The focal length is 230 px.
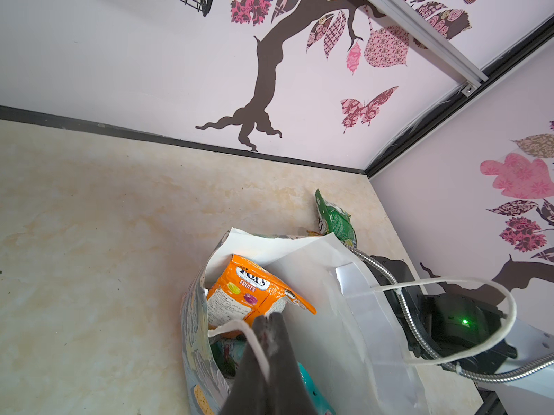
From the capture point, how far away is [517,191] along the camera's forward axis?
0.664 metres

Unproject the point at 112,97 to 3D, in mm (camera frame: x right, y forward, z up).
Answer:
(-328, 438, 205)

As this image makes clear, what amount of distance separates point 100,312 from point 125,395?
0.108 meters

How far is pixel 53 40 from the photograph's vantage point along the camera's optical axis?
34.0 cm

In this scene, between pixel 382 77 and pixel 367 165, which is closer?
pixel 382 77

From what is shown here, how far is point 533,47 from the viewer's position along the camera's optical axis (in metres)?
0.620

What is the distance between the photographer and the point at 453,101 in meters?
0.765

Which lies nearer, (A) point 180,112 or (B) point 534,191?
(A) point 180,112

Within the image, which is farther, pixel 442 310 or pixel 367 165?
pixel 367 165

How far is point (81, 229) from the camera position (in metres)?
0.359

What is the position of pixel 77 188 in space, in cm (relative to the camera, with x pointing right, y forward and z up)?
(-34.4, 38.2, 3.1)

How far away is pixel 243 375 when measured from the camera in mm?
65

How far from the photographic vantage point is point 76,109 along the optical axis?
1.419 ft

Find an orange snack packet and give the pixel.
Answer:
[253, 291]

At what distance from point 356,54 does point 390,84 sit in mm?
180

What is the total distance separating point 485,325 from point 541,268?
0.525m

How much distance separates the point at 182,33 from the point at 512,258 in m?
0.961

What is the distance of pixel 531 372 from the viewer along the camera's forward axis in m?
0.279
